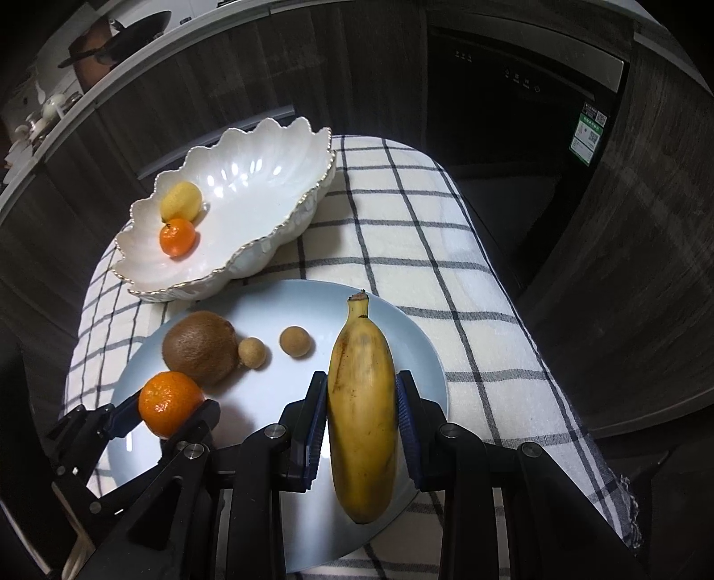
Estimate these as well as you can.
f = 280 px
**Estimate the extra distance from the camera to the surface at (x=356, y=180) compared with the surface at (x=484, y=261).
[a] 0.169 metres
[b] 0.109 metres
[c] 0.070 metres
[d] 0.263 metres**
[c]

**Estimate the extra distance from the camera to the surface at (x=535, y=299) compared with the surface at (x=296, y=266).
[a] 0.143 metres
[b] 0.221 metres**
[b]

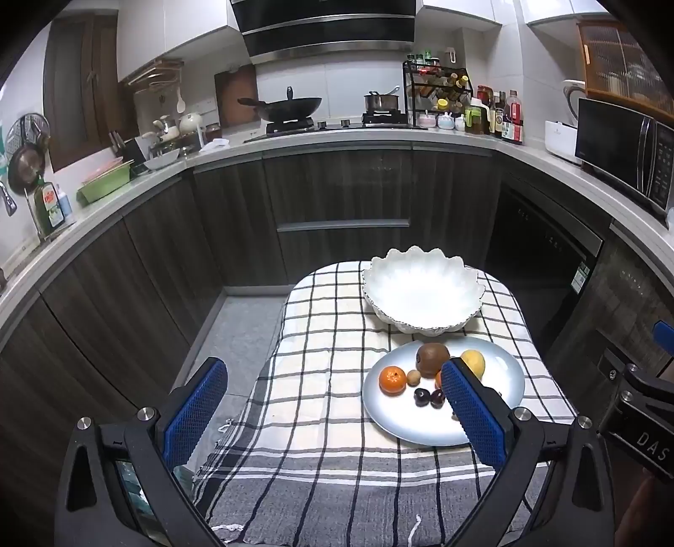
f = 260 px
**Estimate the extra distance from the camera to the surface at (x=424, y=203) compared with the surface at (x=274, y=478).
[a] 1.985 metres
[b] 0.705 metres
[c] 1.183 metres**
[b]

